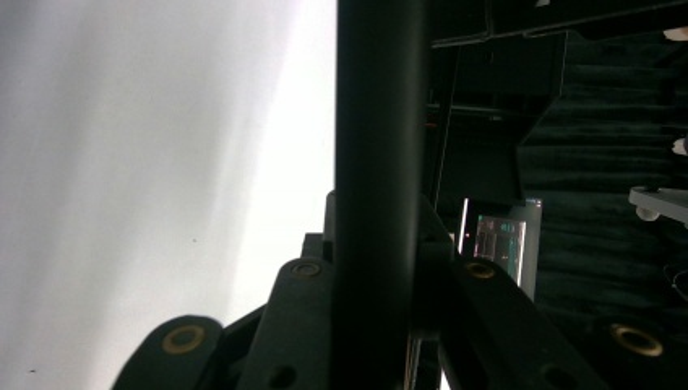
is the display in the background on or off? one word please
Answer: on
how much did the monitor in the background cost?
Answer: can't tell from the photo
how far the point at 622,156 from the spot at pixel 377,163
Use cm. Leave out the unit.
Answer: 248.5
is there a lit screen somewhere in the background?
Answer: yes, there's a lit screen on the right side of the photo.
